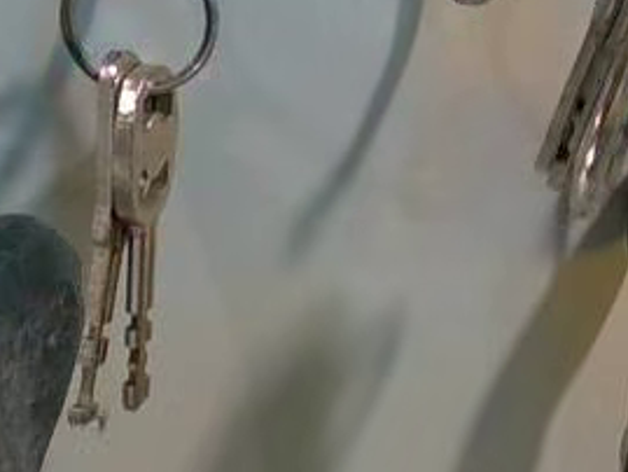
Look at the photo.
Work out how far the surface at (407, 417) is from the camera's viewpoint. A rough figure will do.
approx. 8 inches

Could you work out the distance between the surface at (393, 309) and the surface at (589, 447)? A rough figure will do.
approx. 3 inches

Please compute the straight-line distance between the surface at (248, 66) and the surface at (454, 204). A rough figure will do.
approx. 2 inches

Report the depth value at the surface at (306, 452). A rough figure will do.
approx. 8 inches

